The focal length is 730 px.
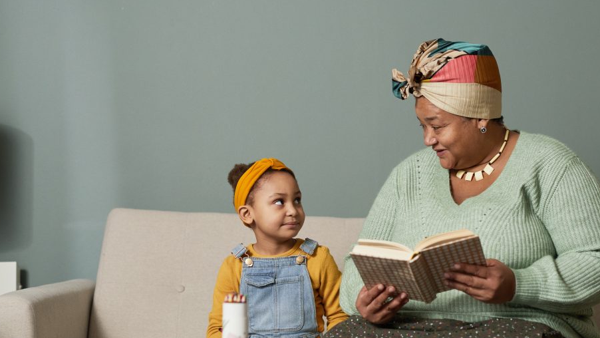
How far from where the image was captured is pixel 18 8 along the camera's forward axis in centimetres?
292

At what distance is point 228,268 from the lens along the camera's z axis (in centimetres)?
208

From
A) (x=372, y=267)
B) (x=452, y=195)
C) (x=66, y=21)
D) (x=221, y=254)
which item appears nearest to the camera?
(x=372, y=267)

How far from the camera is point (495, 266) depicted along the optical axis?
1.44 meters

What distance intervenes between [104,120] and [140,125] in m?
0.14

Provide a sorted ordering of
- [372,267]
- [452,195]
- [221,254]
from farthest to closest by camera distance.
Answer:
[221,254]
[452,195]
[372,267]

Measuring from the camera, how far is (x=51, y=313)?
83.8 inches

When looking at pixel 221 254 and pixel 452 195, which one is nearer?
pixel 452 195

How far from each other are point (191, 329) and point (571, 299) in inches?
50.8

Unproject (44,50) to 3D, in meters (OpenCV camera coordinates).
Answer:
(-1.01, -0.47, 2.91)

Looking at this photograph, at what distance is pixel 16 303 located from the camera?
6.59 ft

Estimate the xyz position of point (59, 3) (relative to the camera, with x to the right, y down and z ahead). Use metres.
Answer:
(-0.95, -0.66, 2.92)

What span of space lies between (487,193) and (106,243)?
140 cm

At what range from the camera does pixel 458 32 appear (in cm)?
279

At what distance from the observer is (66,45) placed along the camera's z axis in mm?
2908

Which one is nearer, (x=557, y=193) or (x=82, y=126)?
(x=557, y=193)

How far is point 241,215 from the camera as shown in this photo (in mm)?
2110

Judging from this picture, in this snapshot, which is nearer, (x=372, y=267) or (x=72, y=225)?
(x=372, y=267)

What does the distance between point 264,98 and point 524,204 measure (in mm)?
1403

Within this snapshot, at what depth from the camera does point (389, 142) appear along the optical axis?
2.80m

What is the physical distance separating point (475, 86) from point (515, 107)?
3.53ft

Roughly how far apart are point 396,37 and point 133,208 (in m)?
1.21

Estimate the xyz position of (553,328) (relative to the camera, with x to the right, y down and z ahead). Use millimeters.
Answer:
(552, 347, 1568)
